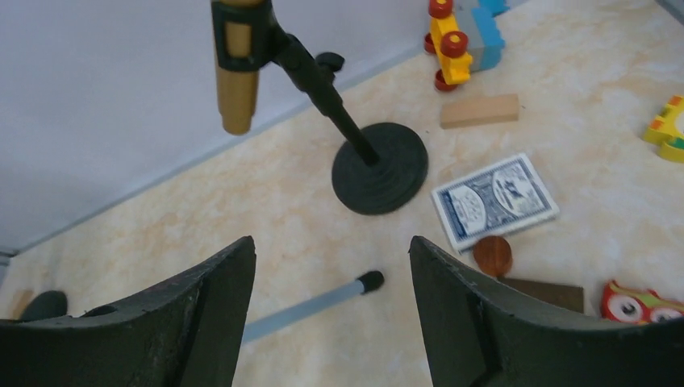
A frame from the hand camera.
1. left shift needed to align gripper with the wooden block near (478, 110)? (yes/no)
No.
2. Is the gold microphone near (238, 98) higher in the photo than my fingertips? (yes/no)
Yes.
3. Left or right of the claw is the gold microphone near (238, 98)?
left
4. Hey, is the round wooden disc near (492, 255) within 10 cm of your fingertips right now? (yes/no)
No.
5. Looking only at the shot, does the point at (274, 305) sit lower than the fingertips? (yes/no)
Yes.
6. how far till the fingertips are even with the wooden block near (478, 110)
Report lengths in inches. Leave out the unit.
8.6
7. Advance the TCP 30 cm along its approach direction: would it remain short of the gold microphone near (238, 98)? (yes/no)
No.
